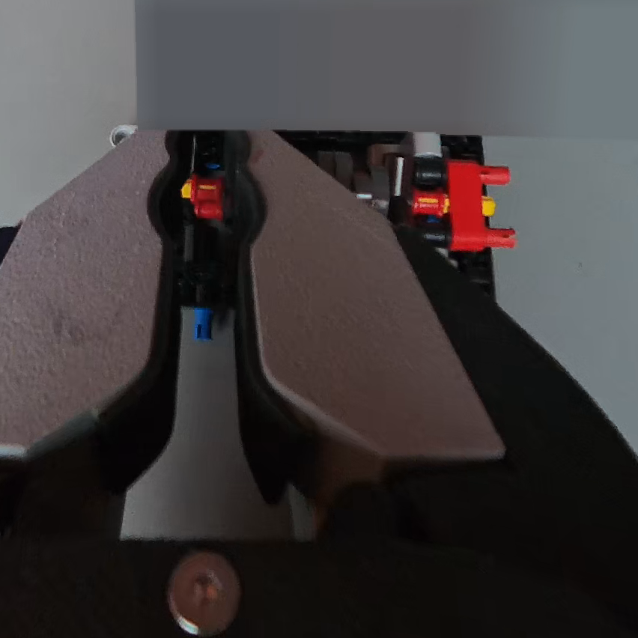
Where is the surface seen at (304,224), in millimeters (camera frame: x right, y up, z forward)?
(-3, 16, 96)

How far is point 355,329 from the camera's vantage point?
83mm

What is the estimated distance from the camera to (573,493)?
7.2cm

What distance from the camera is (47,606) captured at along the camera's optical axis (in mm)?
53

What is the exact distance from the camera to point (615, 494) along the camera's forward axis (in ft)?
0.240

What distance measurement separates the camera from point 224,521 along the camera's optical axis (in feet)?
0.545

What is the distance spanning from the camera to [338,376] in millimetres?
78

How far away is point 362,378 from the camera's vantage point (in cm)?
7.8

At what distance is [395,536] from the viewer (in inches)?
2.64

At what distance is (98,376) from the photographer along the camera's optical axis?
2.85 inches

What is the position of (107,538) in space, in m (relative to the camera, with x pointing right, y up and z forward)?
(-0.019, -0.019, 0.057)
